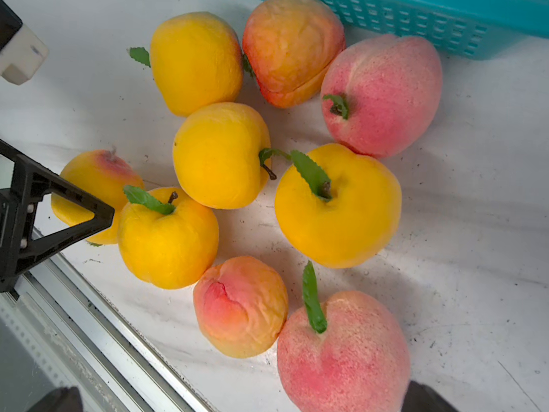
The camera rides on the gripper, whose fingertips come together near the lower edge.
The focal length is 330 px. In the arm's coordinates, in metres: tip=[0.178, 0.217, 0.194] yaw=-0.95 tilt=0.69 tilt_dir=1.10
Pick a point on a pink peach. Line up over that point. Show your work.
Pink peach: pixel (343, 361)
Spot straight below the gripper: (311, 330)
Offset right in the image: about 0.020 m
Offset up in the image: about -0.012 m
Image right, in the arm's axes = (cos(yaw), sin(yaw)) = (cos(-0.95), sin(-0.95)) = (0.582, -0.813)
Image up, in the arm's axes = (-sin(yaw), cos(yaw)) = (0.813, 0.582)
Move = offset right * image right + offset up * image up = 0.020 * (0.582, -0.813) + (-0.012) * (0.813, 0.582) = (0.002, -0.023) m
Goal = tip + move = (0.178, 0.217) + (0.002, -0.023) = (0.180, 0.194) m
Length of the move = sqrt(0.002^2 + (-0.023)^2) = 0.023 m
Lined up to begin with (within 0.02 m)? 0.023 >= 0.02, so no
